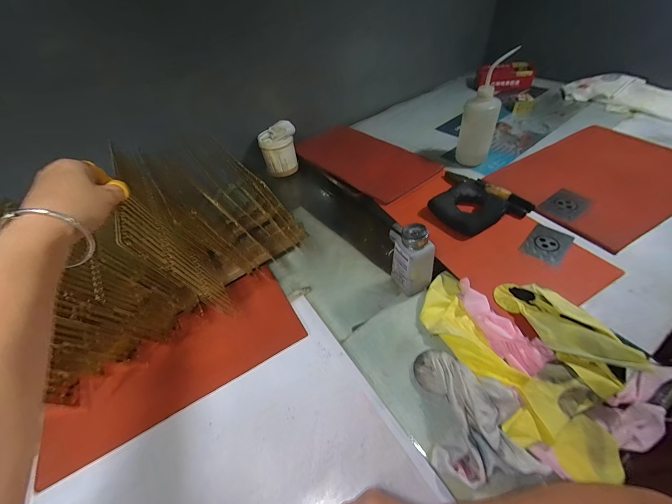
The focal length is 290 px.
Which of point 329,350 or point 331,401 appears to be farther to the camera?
point 329,350

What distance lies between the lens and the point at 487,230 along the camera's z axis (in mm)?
551

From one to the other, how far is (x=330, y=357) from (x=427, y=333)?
159mm

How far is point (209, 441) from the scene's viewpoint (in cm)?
38.7

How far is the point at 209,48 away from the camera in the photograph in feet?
2.324

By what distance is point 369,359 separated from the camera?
0.446 m

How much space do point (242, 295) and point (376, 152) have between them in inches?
20.83

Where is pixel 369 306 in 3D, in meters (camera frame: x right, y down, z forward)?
(0.061, 0.099, 0.519)

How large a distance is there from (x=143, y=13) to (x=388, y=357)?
89.7 centimetres

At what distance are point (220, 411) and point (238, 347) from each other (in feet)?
0.310

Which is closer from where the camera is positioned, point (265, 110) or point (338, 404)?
point (338, 404)

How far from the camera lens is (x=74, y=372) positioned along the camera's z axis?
0.426 meters

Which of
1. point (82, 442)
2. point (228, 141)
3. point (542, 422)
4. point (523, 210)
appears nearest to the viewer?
point (542, 422)

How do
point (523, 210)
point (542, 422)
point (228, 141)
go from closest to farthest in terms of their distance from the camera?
point (542, 422)
point (523, 210)
point (228, 141)

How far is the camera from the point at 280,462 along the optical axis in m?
0.360

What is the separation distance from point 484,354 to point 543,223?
31.4cm

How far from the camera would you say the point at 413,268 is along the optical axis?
0.449m

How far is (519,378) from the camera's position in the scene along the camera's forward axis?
381 mm

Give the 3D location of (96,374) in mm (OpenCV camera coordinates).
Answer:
(-371, 190, 445)

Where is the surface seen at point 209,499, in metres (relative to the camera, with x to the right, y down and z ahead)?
(-0.153, 0.299, 0.345)

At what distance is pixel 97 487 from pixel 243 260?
0.366m

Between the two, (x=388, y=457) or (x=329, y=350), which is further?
(x=329, y=350)

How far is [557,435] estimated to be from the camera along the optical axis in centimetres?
33.3
